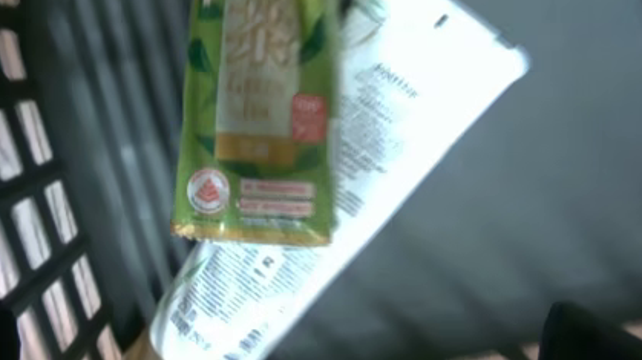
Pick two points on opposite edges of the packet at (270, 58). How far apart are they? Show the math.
Actual size ≈ 4.9 cm
Opposite edges: (189, 53), (333, 63)
Apparent size = √((333 - 189)² + (63 - 53)²) = 144 px
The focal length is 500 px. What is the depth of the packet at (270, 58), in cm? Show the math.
Depth = focal length × actual size / apparent size = 500 × 4.9 / 144 = 17.0 cm
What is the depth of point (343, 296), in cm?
24.8
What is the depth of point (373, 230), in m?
0.21
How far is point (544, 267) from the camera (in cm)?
24.3
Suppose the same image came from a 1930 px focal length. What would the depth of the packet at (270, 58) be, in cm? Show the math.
Depth = focal length × actual size / apparent size = 1930 × 4.9 / 144 = 65.7 cm
